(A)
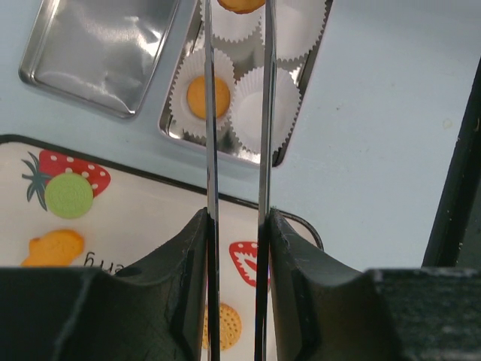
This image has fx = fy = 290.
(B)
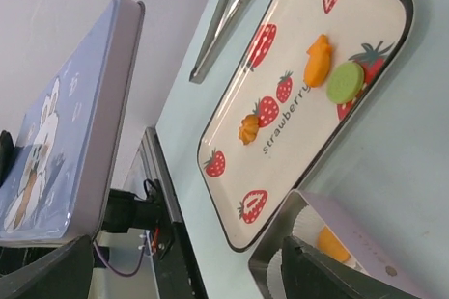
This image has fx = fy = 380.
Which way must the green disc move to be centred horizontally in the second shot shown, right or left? Left.
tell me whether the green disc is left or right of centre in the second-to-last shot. Left.
